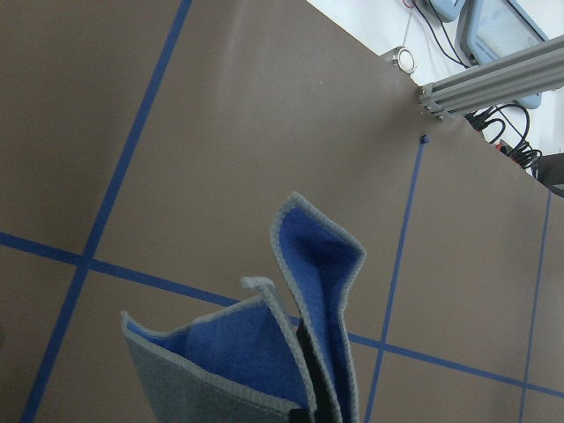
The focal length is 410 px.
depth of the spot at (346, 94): 56.7 centimeters
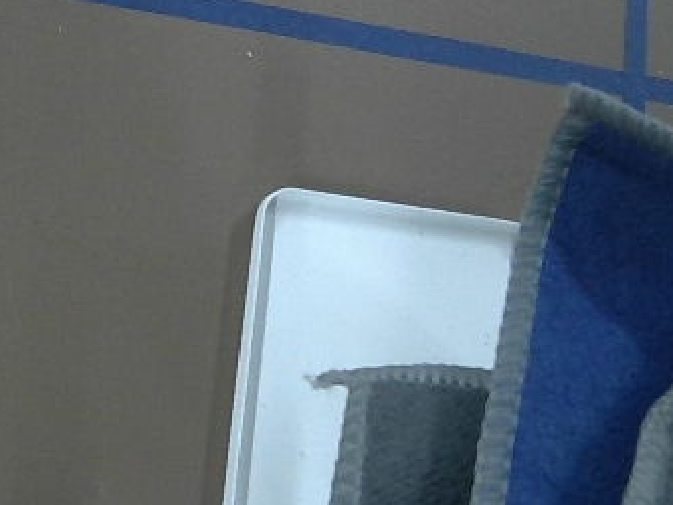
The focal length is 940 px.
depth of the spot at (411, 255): 33.7 centimeters
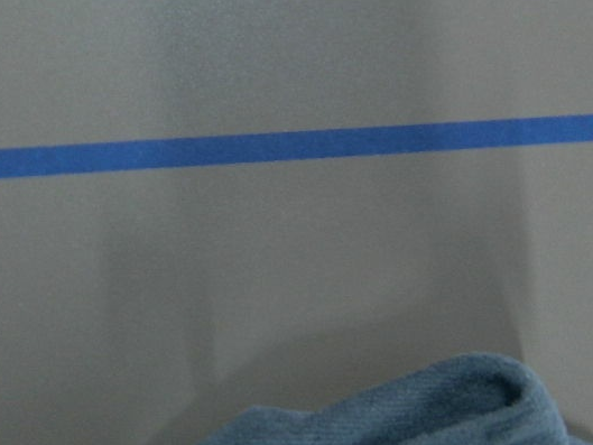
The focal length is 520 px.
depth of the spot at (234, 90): 18.5 centimeters
